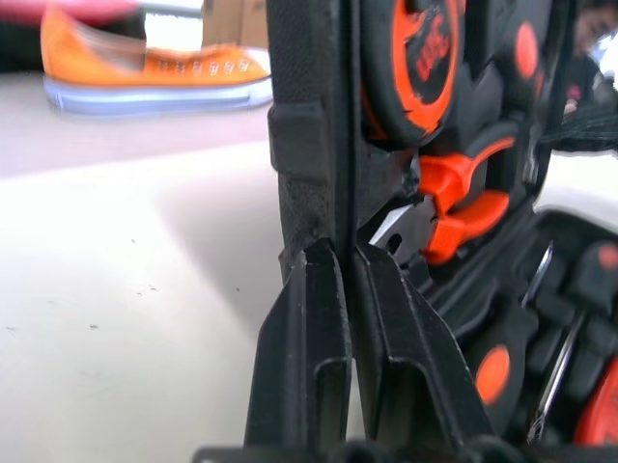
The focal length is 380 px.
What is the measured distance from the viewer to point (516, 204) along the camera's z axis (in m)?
0.194

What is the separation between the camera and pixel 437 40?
4.01 inches

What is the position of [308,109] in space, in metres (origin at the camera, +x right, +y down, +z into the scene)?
(0.000, -0.029, 0.089)

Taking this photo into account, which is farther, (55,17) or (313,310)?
(55,17)

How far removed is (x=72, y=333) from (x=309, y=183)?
11.3cm

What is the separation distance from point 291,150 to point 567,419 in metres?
0.138

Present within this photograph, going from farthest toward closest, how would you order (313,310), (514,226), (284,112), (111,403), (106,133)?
(106,133), (514,226), (111,403), (284,112), (313,310)

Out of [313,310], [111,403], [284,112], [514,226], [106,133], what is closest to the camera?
[313,310]

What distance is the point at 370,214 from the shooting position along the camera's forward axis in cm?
10.9

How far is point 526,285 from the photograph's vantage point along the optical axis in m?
0.173

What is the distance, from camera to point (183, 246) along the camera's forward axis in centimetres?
20.1

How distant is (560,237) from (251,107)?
1.004ft

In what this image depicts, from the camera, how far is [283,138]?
0.097 metres

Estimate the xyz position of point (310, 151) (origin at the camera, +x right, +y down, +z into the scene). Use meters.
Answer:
(0.000, -0.020, 0.093)

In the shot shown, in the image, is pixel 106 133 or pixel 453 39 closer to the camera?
pixel 453 39

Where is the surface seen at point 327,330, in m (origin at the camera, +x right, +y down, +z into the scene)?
(0.003, 0.016, 0.063)

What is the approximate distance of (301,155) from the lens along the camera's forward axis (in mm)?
96

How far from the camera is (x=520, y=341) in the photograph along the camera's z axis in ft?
0.483

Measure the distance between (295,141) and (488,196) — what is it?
0.118 metres

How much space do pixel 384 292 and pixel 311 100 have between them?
0.153 feet

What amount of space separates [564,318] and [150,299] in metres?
0.182

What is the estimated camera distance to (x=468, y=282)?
156 millimetres

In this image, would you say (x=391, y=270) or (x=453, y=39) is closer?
(x=391, y=270)
